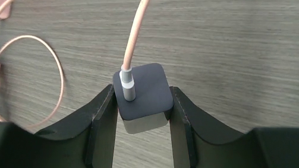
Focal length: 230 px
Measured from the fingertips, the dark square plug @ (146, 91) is 2.1cm away.
